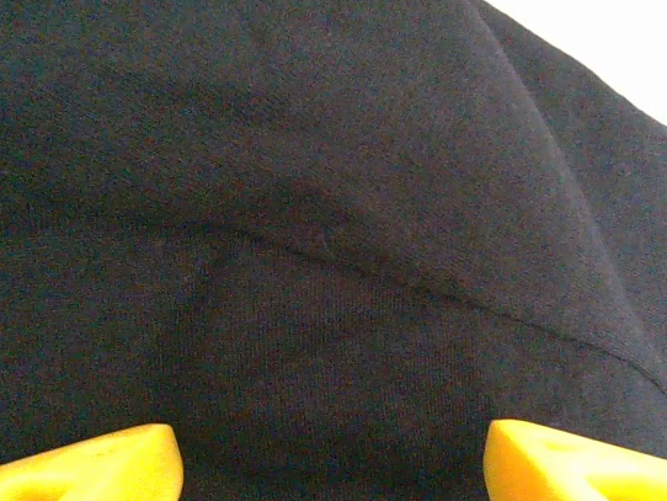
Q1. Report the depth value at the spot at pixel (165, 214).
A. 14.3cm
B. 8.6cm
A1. B

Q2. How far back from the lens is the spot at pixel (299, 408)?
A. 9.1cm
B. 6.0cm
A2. A

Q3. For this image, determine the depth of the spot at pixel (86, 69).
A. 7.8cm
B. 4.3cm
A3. A

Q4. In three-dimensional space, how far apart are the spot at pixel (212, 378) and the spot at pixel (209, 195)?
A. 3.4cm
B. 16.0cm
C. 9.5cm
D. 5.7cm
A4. A

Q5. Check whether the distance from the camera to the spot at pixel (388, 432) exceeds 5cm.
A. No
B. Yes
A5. B

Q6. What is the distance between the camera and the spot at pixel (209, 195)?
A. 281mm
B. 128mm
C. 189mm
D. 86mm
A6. D

